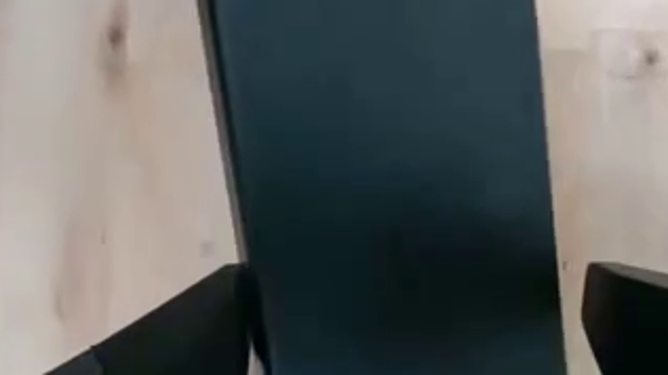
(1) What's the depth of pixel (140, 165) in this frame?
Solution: around 208 mm
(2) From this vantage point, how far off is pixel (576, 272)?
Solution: around 173 mm
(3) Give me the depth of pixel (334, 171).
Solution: around 93 mm
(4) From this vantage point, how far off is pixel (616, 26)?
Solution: around 171 mm
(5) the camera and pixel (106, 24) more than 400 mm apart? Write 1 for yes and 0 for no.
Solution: 0
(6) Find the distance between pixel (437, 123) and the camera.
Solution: around 95 mm
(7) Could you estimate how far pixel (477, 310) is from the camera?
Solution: around 99 mm
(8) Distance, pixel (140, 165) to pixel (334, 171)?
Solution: around 129 mm
